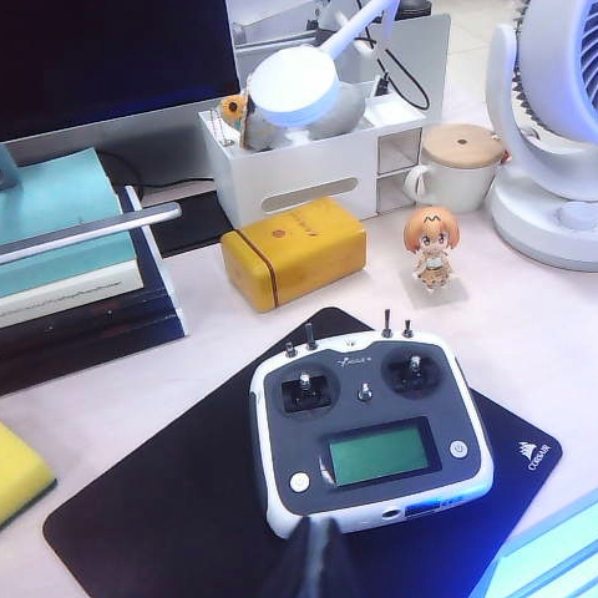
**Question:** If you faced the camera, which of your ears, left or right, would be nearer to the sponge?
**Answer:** right

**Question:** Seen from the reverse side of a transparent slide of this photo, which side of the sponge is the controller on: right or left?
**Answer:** left

